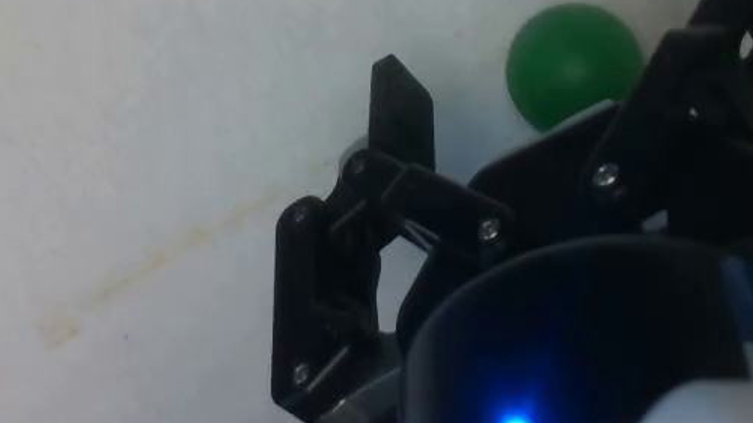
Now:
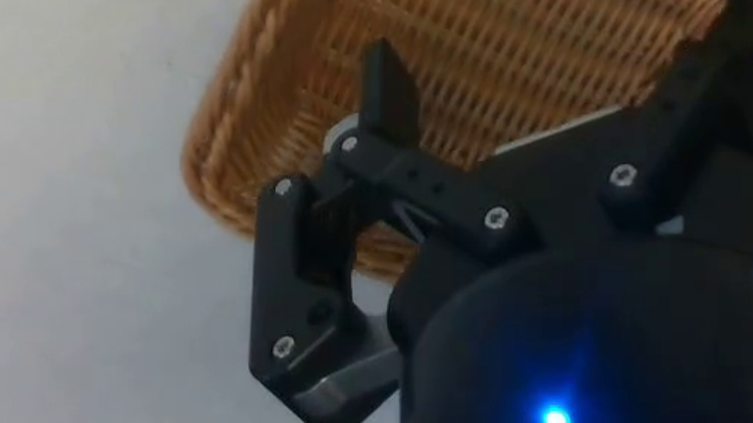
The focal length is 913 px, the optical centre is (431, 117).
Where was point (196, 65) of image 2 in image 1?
out of view
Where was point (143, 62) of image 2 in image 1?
out of view
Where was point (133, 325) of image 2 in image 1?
out of view
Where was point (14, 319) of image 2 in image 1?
out of view
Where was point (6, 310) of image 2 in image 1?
out of view
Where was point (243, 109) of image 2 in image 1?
out of view
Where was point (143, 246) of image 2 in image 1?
out of view
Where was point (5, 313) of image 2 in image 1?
out of view
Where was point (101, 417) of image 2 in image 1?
out of view
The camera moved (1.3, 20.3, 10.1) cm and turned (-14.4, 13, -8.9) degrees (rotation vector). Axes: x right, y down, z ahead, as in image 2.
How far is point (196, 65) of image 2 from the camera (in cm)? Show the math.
Match in image 1: out of view, so can't triangulate
Depth ~ 38.5 cm
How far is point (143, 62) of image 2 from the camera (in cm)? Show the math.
Match in image 1: out of view, so can't triangulate
Depth ~ 38.6 cm
